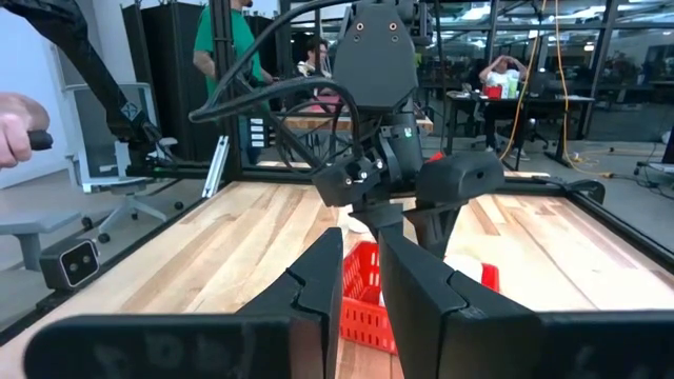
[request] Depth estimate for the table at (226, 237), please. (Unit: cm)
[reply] About 53.4 centimetres
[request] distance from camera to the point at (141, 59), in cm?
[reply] About 323.1 centimetres
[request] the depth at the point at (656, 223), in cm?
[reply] About 221.5 centimetres
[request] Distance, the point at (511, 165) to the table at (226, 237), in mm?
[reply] About 3491 millimetres
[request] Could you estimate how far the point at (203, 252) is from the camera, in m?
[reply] About 0.489 metres
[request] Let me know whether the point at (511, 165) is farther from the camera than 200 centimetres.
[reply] Yes
